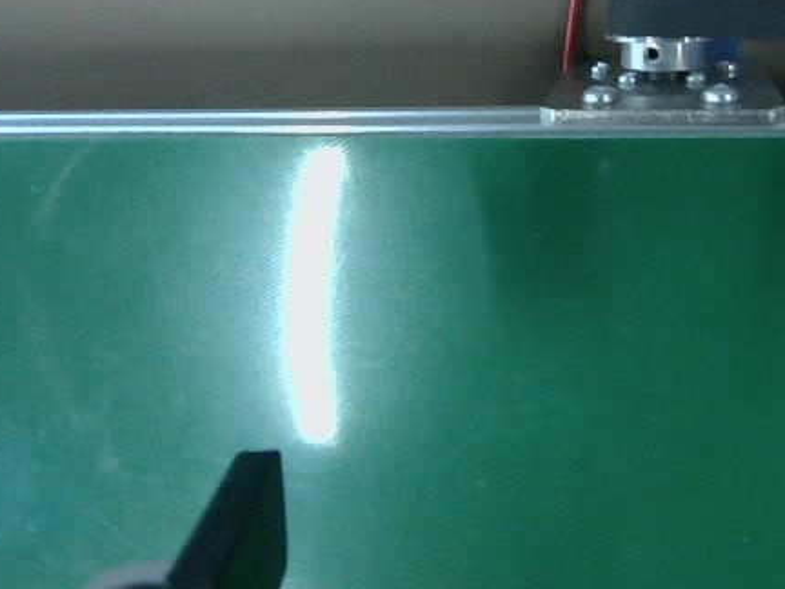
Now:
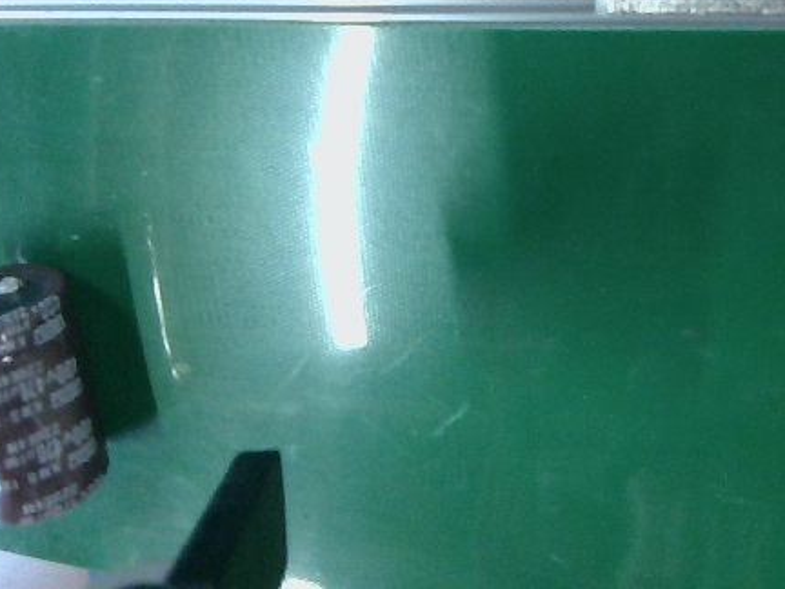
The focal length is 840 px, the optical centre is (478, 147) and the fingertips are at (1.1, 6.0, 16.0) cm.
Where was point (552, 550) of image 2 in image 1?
out of view
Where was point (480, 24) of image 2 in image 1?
[440, 134]
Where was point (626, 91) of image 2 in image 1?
[566, 188]
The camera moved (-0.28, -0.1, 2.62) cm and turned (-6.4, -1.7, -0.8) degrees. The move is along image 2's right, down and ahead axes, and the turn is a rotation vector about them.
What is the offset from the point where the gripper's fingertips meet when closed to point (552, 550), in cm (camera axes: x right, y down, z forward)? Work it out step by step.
Same point in image 1: out of view, so can't triangulate
Estimated depth ≈ 18.4 cm
Right of the camera = (x - centre x) * depth / focal length = (552 - 478) * 18.4 / 840 = 1.6 cm
Down from the camera = (y - centre y) * depth / focal length = (550 - 147) * 18.4 / 840 = 8.8 cm
Offset = (right, down, depth) - fingertips = (1.6, 8.8, 18.4) - (1.1, 6.0, 16.0) = (0.5, 2.8, 2.4) cm
Between the fingers? no
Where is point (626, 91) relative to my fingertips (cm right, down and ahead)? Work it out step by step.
Same point in image 1: (566, 188)
Lens distortion: small
Without the rotation = (566, 188) rotated by (6.4, 1.7, 0.8) degrees = (591, 95)
Parallax in x = 591 - 626 = -35 px
Pixels from centre = 591 - 478 = 113 px
Depth = (focal length * move right - pixels from centre * move ahead) / parallax = (840 * (-0.28) - 113 * 2.62) / (-35) = (-235.2 - 296.06) / (-35) = -531.26 / (-35) = 15.2 cm
Right of the camera = (x - centre x) * depth / focal length = (626 - 478) * 15.2 / 840 = 2.7 cm
Down from the camera = (y - centre y) * depth / focal length = (91 - 147) * 15.2 / 840 = -1.0 cm
Offset = (right, down, depth) - fingertips = (2.7, -1.0, 15.2) - (1.1, 6.0, 16.0) = (1.6, -7.0, -0.8) cm
Between the fingers? no
